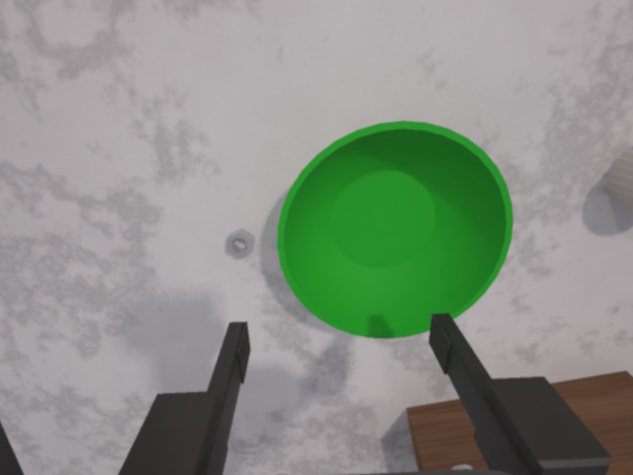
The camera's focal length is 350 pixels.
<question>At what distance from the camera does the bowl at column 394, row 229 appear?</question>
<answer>It's about 183mm away.</answer>
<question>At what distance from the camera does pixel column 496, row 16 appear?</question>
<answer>It's about 151mm away.</answer>
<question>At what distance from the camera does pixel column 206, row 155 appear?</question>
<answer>It's about 172mm away.</answer>
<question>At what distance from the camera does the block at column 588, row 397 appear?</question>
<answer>It's about 214mm away.</answer>
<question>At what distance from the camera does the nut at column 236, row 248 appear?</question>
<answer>It's about 187mm away.</answer>
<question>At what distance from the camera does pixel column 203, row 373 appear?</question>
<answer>It's about 224mm away.</answer>
